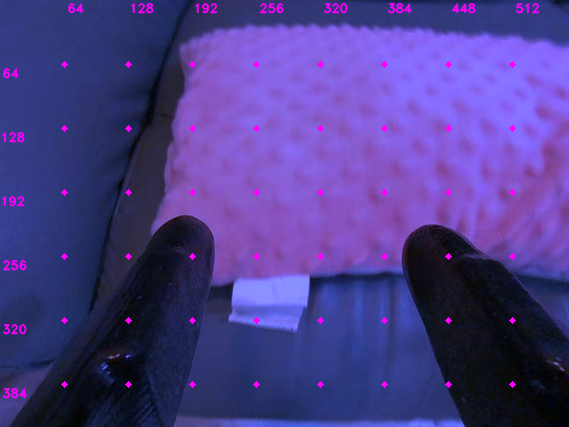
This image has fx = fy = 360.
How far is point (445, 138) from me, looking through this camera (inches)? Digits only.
8.5
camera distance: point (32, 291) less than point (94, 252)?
yep
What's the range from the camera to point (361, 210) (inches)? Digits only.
8.1
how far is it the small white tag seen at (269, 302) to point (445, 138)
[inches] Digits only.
5.7
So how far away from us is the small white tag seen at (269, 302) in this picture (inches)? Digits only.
8.5
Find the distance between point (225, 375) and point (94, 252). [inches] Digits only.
5.4
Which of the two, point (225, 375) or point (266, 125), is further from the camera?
point (225, 375)
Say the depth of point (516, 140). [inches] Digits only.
8.6
